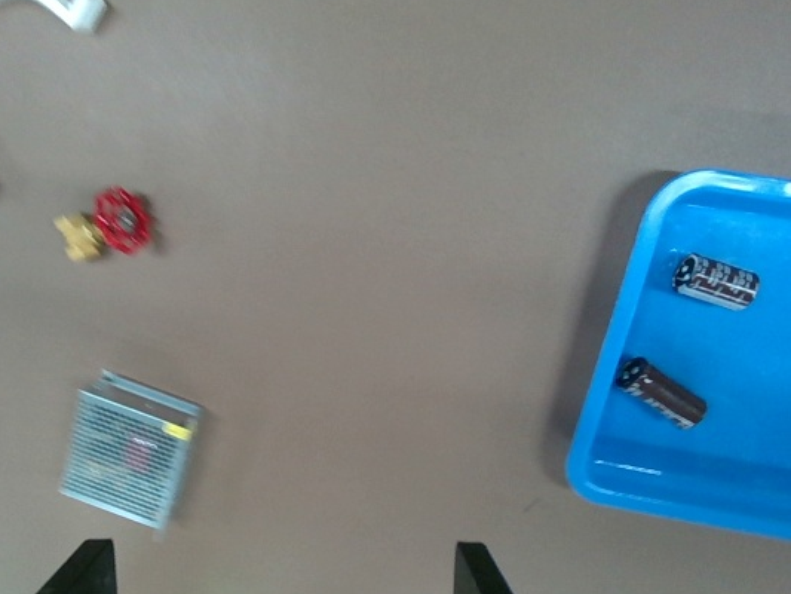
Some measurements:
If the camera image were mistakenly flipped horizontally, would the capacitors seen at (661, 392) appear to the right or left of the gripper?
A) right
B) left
B
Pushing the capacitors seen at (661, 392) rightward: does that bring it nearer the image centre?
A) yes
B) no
B
